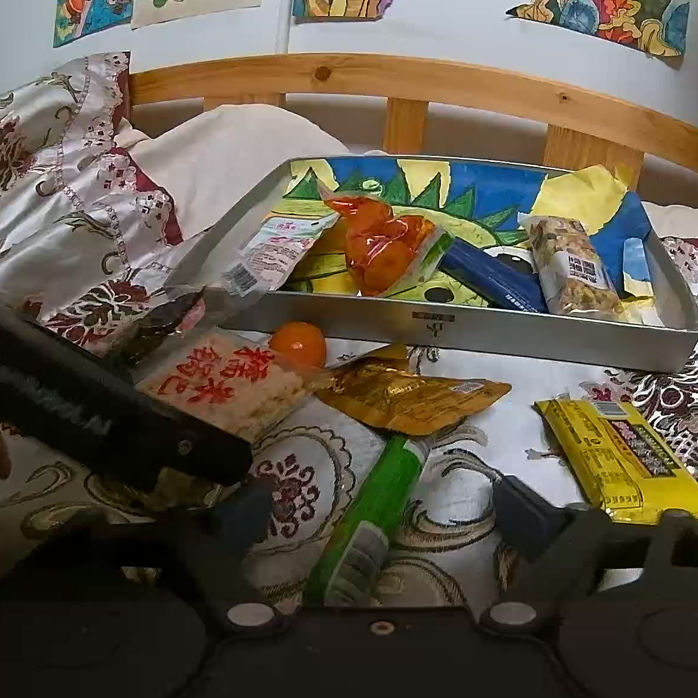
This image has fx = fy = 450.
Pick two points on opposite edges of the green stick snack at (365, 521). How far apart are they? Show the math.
Real size ≈ 1.6 cm
Edges: (345, 513), (393, 533)
Size in pixels = √((393 − 345)² + (533 − 513)²) = 52 px
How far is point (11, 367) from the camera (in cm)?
7.4
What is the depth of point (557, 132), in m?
0.419
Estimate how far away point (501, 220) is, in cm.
37.9
